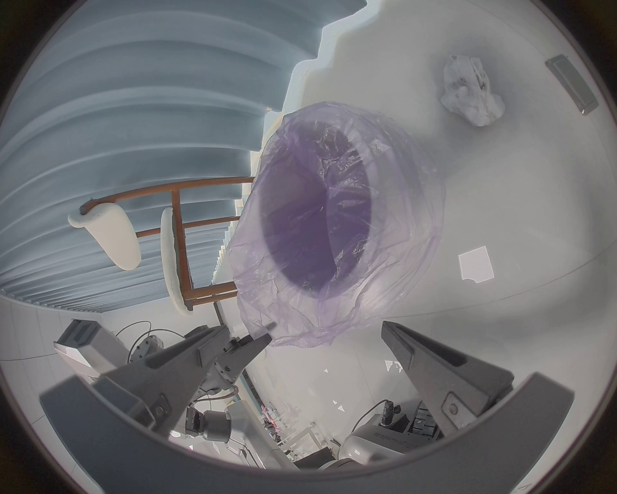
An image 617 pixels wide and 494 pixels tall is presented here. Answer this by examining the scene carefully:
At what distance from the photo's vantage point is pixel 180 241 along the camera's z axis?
53.3cm

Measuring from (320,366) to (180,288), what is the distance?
0.669m

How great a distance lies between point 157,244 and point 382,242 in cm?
144.1

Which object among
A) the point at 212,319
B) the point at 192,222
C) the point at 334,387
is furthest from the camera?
the point at 212,319

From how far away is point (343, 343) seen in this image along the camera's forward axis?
1.747ft

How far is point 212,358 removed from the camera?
0.073 metres

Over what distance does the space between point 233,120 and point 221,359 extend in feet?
2.333

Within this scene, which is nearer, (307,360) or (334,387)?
(334,387)

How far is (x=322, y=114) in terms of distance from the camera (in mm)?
129

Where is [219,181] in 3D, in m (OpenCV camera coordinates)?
(-0.327, -0.247, 0.552)

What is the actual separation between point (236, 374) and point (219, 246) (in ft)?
5.094

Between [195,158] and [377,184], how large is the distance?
2.469 feet

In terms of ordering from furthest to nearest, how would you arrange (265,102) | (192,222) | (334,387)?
(192,222), (334,387), (265,102)

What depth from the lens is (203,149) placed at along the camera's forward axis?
563mm

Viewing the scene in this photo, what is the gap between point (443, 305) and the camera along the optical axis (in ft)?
0.883

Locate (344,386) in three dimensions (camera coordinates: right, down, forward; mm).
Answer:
(162, 587, 569)

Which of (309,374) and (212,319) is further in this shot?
(212,319)

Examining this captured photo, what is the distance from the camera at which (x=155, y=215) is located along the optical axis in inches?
26.55

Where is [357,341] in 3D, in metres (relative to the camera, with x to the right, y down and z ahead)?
(0.163, 0.299, 0.477)

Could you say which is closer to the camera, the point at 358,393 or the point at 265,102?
the point at 265,102

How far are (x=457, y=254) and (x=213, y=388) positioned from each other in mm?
459

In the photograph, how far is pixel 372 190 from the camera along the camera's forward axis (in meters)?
0.120

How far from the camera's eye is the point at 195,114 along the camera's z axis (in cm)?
40.1
